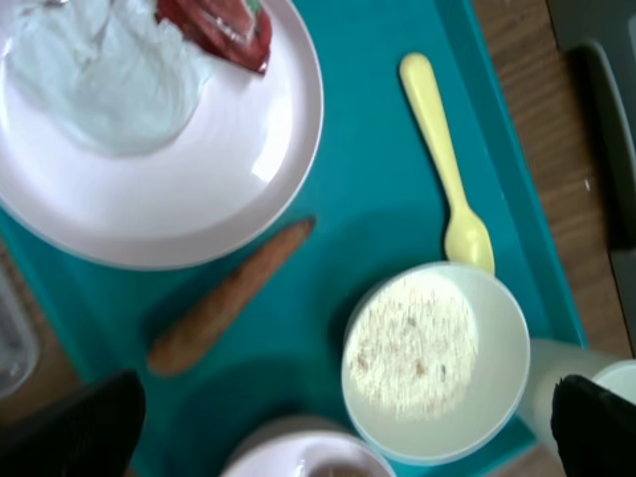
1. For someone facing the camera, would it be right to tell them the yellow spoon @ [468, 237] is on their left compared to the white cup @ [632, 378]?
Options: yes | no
no
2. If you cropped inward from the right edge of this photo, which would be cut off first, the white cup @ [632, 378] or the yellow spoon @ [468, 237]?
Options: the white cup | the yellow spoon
the white cup
